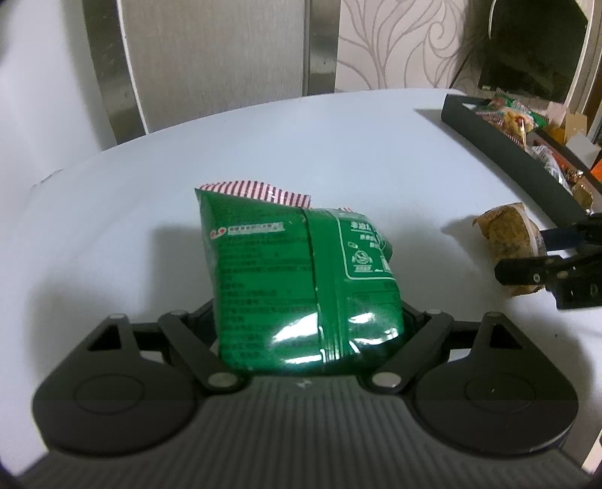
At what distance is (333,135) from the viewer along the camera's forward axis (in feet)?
0.964

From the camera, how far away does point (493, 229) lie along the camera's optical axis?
183 mm

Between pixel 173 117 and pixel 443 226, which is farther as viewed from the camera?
pixel 173 117

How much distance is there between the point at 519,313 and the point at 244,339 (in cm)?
19.4

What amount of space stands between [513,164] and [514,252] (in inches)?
6.59

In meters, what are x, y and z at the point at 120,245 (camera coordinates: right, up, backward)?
(-0.144, -0.010, -0.185)

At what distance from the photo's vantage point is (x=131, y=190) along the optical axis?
8.98 inches

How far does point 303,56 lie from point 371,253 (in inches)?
16.19

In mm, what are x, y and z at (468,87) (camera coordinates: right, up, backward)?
(487, 432, -644)

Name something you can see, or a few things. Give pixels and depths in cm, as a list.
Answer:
- tray (504,150): 26.7 cm
- green snack bag (297,278): 8.9 cm
- pale round table (301,150): 27.2 cm

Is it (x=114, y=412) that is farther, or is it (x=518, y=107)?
(x=518, y=107)

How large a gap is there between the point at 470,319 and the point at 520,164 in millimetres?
222

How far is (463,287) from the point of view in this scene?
0.171 metres

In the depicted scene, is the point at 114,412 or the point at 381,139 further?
the point at 381,139

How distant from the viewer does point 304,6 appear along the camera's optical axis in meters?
0.324

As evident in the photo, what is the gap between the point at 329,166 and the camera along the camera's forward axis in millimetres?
255

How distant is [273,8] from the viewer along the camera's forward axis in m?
0.311

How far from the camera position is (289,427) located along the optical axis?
4.6cm
